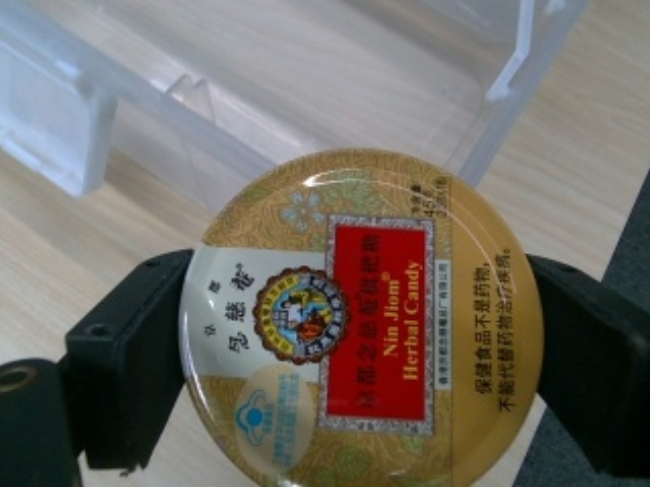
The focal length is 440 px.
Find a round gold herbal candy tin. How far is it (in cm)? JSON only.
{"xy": [360, 327], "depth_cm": 7.8}
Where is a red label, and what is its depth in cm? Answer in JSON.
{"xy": [376, 378], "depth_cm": 7.6}
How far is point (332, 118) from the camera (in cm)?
26.7
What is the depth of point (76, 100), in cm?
16.1
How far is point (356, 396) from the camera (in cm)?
7.6
